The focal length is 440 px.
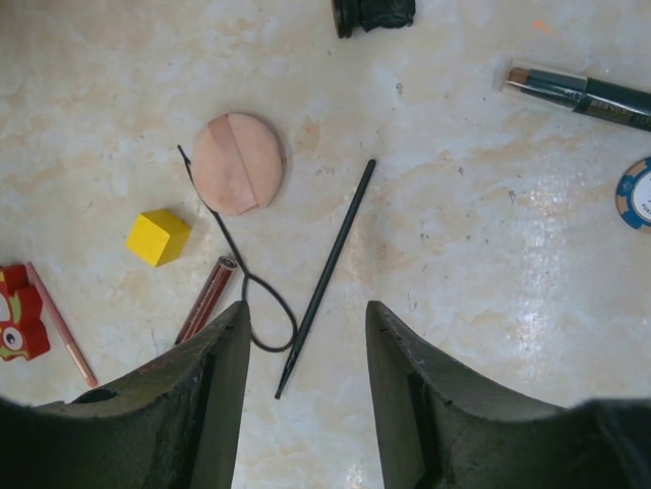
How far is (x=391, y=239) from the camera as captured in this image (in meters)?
0.26

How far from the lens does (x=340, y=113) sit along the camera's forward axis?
0.25m

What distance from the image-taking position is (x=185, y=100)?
0.27 metres

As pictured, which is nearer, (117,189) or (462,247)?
(462,247)

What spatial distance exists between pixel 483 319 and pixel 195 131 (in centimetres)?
20.7

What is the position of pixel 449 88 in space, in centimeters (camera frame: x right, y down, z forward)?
(6.6, -8.4, 23.6)

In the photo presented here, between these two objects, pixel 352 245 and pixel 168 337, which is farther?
pixel 168 337

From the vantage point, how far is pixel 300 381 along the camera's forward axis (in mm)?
288

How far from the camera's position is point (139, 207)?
29.4 cm

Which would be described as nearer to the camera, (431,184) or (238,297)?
(431,184)

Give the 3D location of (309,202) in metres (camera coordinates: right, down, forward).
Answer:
(-0.009, -0.025, 0.266)

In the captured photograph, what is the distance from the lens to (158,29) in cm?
26.9

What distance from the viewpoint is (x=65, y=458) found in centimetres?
4.4

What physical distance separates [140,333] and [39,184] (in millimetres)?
129

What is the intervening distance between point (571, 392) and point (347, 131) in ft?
0.64

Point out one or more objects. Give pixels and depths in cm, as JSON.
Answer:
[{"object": "dark green pen", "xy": [631, 107], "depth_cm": 20.5}, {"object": "round peach puff", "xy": [237, 163], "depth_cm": 25.9}, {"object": "pink pencil", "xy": [61, 324], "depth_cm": 32.6}, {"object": "thin black stick", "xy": [328, 273], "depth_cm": 26.8}, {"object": "brown-red tube", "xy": [205, 299], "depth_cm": 28.4}]

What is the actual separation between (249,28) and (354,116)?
8.1 centimetres

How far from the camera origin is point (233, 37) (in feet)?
0.85
